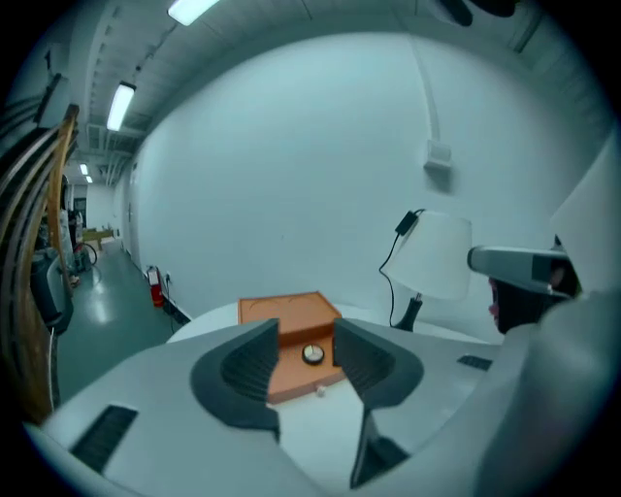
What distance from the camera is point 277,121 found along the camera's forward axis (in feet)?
1.686

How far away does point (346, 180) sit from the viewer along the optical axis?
46.9cm

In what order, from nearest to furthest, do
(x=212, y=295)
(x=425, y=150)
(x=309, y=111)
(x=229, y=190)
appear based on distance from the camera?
1. (x=425, y=150)
2. (x=309, y=111)
3. (x=229, y=190)
4. (x=212, y=295)

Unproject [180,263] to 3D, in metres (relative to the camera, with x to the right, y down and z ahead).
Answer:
(-1.040, 0.129, 0.949)

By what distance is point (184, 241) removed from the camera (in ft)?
2.866

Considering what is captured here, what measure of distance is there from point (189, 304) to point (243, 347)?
1.451 m

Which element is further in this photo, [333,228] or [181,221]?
[181,221]

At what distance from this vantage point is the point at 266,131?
1.767ft

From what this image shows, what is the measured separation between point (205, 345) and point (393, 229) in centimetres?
51.7

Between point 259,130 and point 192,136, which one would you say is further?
point 192,136

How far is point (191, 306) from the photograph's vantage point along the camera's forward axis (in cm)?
100.5

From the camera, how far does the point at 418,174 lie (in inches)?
15.18

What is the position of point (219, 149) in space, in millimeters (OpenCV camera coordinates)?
(-503, -547, 646)

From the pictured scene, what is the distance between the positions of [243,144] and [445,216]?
82.7cm

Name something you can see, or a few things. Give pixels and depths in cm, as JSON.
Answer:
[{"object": "compact", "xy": [311, 354], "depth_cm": 28.1}, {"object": "box", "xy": [288, 320], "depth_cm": 32.7}]

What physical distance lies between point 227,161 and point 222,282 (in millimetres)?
673

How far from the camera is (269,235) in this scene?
606 millimetres

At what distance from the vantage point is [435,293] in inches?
8.86
